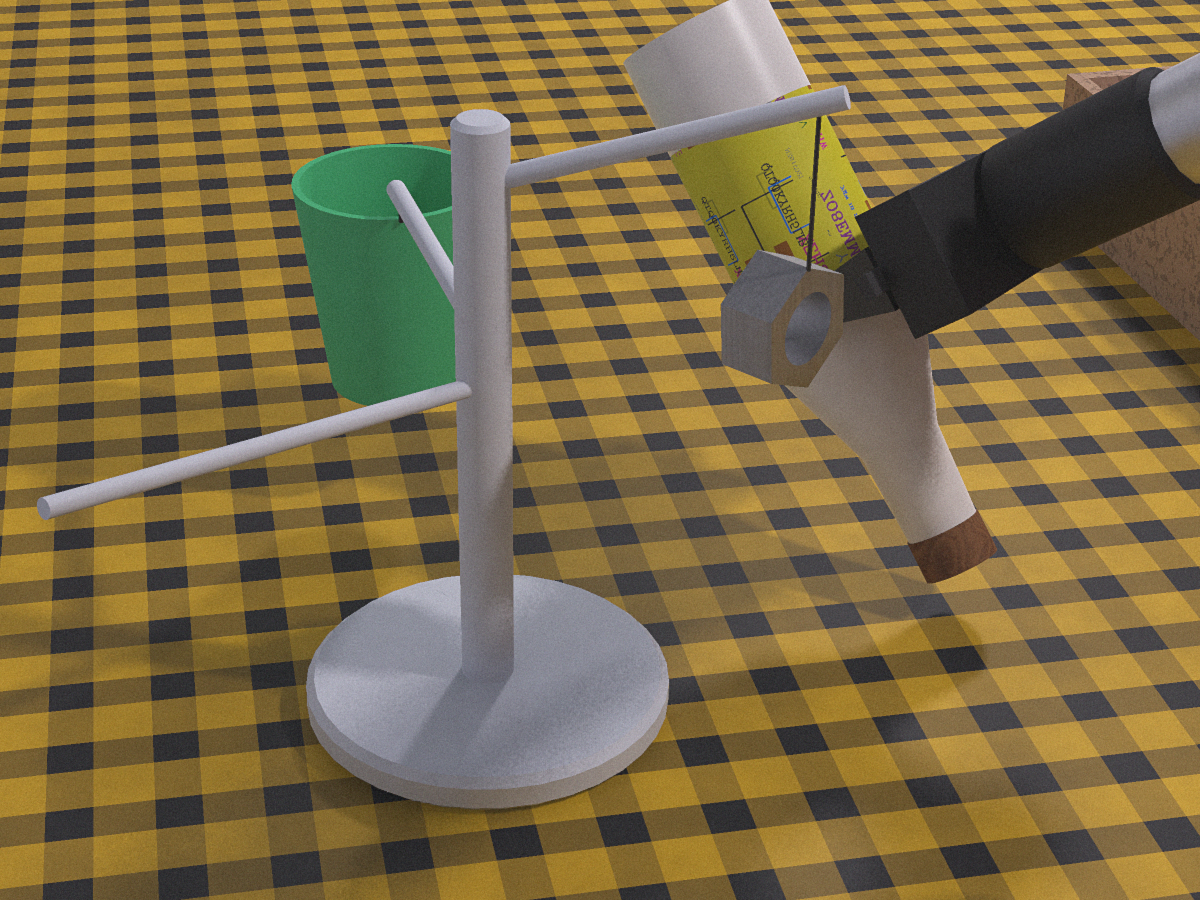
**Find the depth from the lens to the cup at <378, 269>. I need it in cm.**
82.3 centimetres

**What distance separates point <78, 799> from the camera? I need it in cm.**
72.8 centimetres

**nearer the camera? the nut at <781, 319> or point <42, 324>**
the nut at <781, 319>

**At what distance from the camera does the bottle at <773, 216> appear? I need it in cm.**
79.0 centimetres

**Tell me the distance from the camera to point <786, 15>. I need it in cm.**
146.4 centimetres

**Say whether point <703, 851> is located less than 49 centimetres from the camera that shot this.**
no

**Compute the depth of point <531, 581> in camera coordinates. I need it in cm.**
82.4 centimetres

